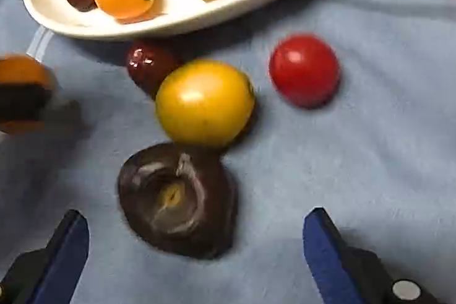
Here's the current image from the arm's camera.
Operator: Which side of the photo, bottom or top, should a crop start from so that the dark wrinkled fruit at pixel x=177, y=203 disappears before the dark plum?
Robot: Bottom.
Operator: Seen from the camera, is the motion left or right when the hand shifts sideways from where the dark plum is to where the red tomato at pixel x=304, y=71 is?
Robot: Right.
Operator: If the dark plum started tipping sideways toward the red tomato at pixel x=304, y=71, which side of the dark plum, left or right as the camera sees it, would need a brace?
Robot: Right.
